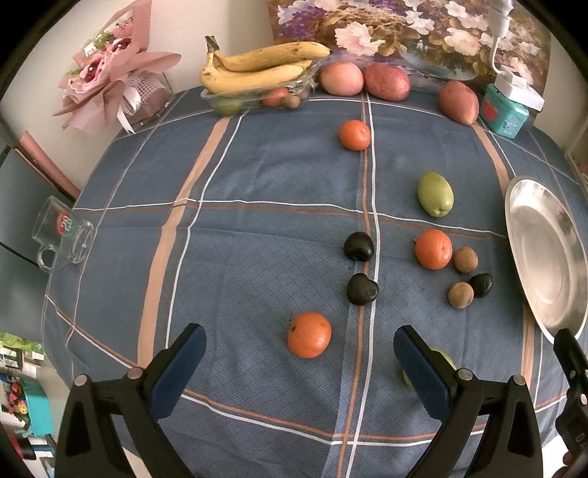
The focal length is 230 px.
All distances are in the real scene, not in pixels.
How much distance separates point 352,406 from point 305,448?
0.183 ft

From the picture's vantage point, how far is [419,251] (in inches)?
6.93

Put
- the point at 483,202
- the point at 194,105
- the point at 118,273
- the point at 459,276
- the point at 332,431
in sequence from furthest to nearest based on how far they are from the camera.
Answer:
the point at 194,105 → the point at 118,273 → the point at 483,202 → the point at 459,276 → the point at 332,431

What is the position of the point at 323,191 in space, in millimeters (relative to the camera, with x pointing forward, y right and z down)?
(226, 28, -69)

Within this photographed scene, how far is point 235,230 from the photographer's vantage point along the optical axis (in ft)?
0.731

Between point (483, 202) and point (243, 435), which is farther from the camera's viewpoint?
point (483, 202)

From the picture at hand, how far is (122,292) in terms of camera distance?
21.8 centimetres

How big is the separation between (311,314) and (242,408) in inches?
4.14

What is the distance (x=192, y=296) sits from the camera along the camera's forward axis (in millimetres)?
203

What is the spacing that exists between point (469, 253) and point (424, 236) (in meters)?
0.051

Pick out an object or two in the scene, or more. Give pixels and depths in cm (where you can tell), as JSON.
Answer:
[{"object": "tablecloth", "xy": [257, 205], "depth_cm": 23.0}, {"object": "green fruit", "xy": [448, 359]}]

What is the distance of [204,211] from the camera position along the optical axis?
23.8 centimetres

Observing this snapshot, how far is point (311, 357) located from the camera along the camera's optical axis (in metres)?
0.156

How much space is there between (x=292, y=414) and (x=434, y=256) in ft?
0.580

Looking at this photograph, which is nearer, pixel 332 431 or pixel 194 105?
pixel 332 431

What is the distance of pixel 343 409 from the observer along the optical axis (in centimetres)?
15.0

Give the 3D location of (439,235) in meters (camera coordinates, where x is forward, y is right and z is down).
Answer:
(0.166, 0.122, -0.020)

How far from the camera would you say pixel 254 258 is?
8.22 inches
